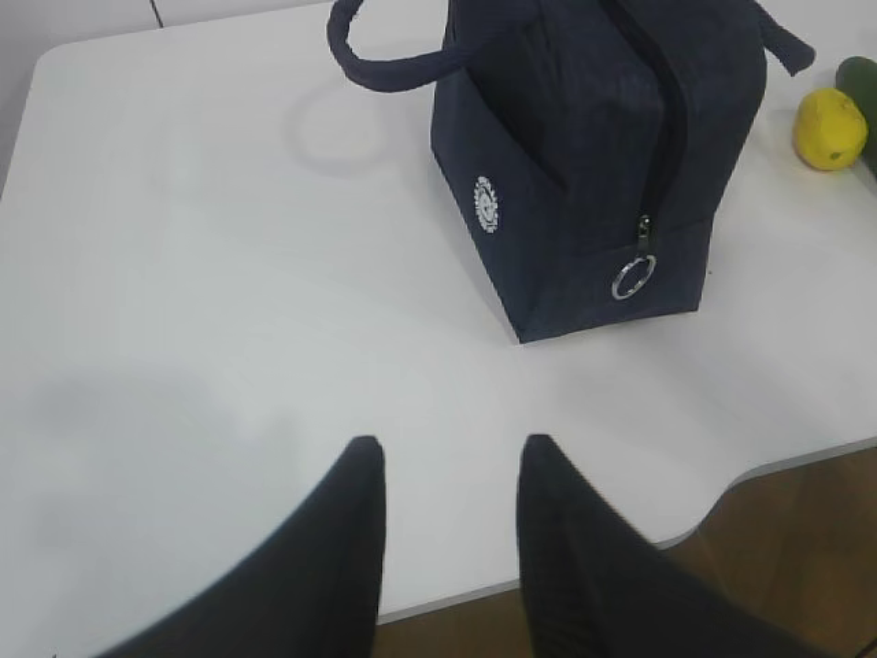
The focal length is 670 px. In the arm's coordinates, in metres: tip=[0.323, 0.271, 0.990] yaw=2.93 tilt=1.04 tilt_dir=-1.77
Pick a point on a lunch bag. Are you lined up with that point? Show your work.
Lunch bag: at (589, 152)
Spot straight below the gripper: below the image
Offset right in the image ≈ 0.061 m
Offset up in the image ≈ 0.200 m
Image right, in the arm's axes = (cos(yaw), sin(yaw)) = (cos(2.93), sin(2.93)) = (-0.978, 0.210)
Image up, in the arm's axes = (-sin(yaw), cos(yaw)) = (-0.210, -0.978)
Move = offset right × image right + offset up × image up = 0.061 × (-0.978, 0.210) + 0.200 × (-0.210, -0.978) = (-0.102, -0.183) m
New position = tip + move = (0.323, 0.271) + (-0.102, -0.183) = (0.221, 0.088) m
Length of the move = √((-0.102)² + (-0.183)²) = 0.210 m
Lined up (within 0.02 m)? 0.210 ≥ 0.02, so no
